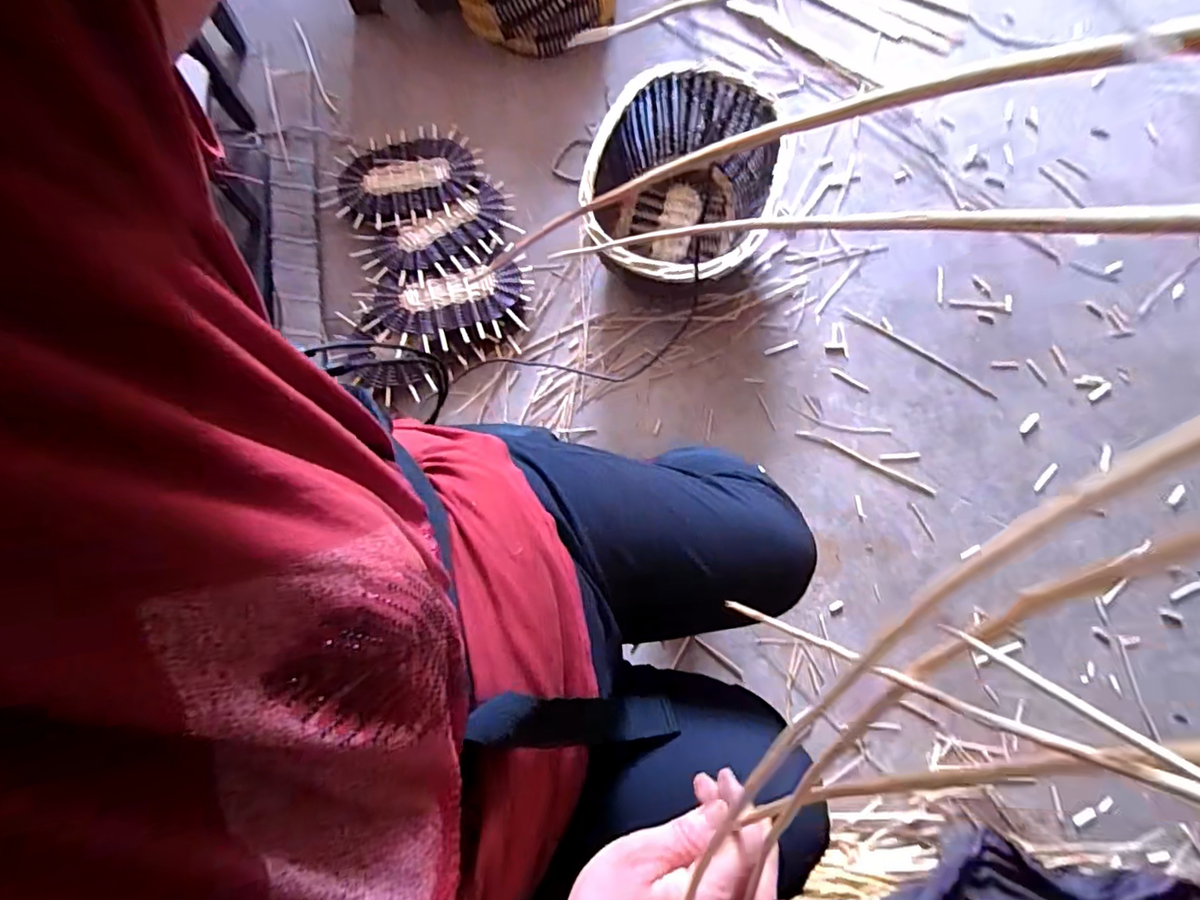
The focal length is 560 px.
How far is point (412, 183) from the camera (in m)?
1.057
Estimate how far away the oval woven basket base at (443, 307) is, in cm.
99.7
